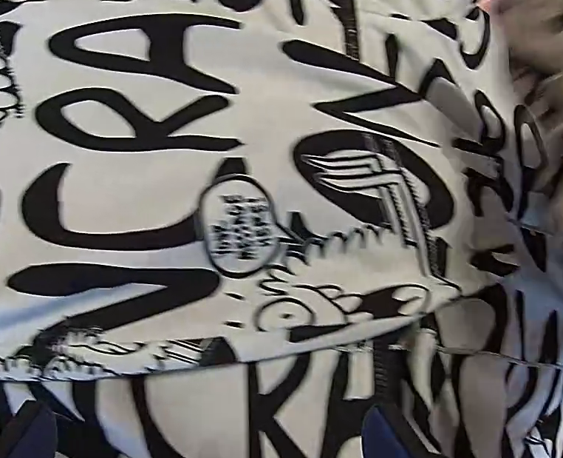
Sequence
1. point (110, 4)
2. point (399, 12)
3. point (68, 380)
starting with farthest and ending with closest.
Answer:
1. point (399, 12)
2. point (110, 4)
3. point (68, 380)

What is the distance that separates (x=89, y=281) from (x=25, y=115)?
0.097 metres

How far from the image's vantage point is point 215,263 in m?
0.221

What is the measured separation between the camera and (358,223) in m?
0.250

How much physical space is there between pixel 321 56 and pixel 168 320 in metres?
0.188

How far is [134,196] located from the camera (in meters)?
0.212

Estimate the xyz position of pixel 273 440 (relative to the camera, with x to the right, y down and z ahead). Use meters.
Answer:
(-0.002, 0.109, 0.218)

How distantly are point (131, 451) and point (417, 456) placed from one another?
150 mm

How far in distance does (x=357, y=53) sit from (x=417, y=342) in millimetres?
188

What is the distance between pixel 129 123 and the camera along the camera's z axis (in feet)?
0.730

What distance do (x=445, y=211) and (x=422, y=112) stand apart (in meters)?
0.071

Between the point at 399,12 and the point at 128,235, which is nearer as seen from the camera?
the point at 128,235

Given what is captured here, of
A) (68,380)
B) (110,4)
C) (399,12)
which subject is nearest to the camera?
(68,380)

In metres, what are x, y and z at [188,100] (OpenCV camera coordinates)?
(-0.049, -0.071, 0.240)

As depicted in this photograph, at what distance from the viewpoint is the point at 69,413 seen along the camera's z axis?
0.596 feet

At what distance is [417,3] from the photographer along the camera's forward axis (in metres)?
0.319

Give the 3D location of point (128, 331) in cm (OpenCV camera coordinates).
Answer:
(-7.0, 4.7, 19.7)

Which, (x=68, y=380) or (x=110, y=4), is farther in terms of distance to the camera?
(x=110, y=4)

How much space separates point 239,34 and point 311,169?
0.098 m

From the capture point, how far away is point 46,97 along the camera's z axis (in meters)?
0.210

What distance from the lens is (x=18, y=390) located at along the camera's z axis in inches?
6.95

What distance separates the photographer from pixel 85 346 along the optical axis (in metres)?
0.185
